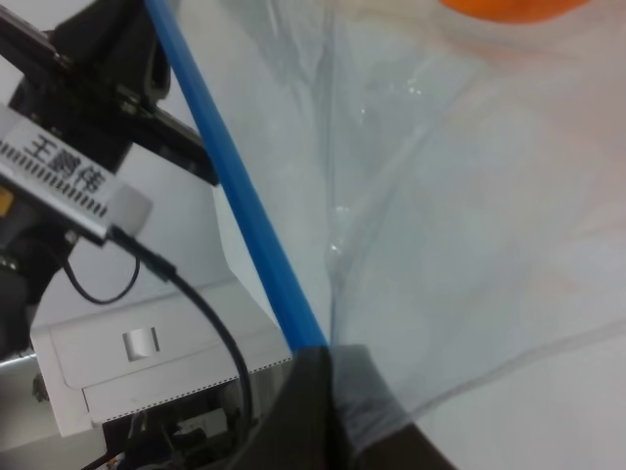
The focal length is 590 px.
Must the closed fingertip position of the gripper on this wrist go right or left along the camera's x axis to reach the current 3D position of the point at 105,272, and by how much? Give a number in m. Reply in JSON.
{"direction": "left", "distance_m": 0.286}

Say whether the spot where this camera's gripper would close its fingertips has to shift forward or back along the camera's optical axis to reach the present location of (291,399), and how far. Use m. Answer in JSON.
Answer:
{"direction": "back", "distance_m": 0.026}

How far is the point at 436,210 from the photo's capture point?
0.336 m

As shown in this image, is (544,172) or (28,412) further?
(28,412)

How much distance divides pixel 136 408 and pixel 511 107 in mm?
981

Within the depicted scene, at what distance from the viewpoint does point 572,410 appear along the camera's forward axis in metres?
0.275

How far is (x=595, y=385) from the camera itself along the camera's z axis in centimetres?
26.0

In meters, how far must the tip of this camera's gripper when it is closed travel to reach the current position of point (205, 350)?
0.996

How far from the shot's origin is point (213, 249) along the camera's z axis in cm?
85.5

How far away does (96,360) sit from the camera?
1.008 metres

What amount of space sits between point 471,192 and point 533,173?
4.3 centimetres

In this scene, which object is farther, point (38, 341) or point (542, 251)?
point (38, 341)

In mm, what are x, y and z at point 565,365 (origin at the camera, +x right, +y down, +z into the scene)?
(118, 59, 275)

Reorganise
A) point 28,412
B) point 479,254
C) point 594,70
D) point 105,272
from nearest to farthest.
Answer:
point 594,70 → point 479,254 → point 105,272 → point 28,412

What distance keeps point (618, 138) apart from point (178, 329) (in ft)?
2.957

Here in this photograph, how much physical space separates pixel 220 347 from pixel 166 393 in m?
0.130

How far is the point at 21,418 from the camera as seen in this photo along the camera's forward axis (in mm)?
2710

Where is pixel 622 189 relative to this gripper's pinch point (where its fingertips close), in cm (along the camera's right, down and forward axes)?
(11.5, -5.0, 10.8)

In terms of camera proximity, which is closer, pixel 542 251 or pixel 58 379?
pixel 542 251

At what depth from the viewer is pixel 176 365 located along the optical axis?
107.3cm

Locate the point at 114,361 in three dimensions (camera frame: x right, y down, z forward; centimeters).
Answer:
(-33.6, 21.1, 102.0)

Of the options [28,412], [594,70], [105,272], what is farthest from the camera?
[28,412]

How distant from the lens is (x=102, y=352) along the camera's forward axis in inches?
39.49

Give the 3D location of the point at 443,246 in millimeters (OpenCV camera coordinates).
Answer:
(76, 4, 337)

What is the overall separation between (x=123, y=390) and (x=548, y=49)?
98.0 cm

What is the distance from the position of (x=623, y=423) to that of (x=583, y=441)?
3.1 centimetres

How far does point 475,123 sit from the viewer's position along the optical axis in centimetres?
29.6
